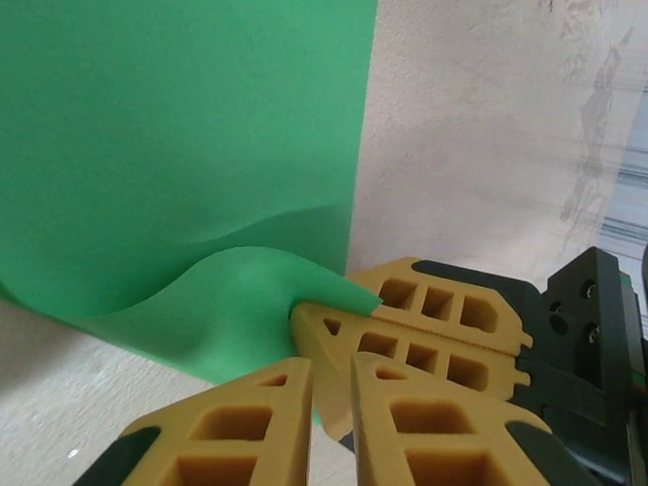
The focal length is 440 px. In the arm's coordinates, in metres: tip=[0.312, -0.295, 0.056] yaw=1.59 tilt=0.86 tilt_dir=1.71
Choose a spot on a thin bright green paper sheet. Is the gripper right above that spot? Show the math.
Thin bright green paper sheet: at (167, 94)
Going straight down, the gripper lands at: (234, 315)
Offset right in the image ≈ -0.009 m
Offset up in the image ≈ 0.056 m
Image right, in the arm's axes = (cos(yaw), sin(yaw)) = (cos(1.59), sin(1.59)) = (-0.019, 1.000)
Image up, in the arm's axes = (-sin(yaw), cos(yaw)) = (-1.000, -0.019)
Move = offset right × image right + offset up × image up = -0.009 × (-0.019, 1.000) + 0.056 × (-1.000, -0.019) = (-0.056, -0.010) m
Goal = tip + move = (0.312, -0.295) + (-0.056, -0.010) = (0.256, -0.305) m
Length of the move = √((-0.056)² + (-0.010)²) = 0.057 m
Lined up (within 0.02 m)? 0.057 ≥ 0.02, so no
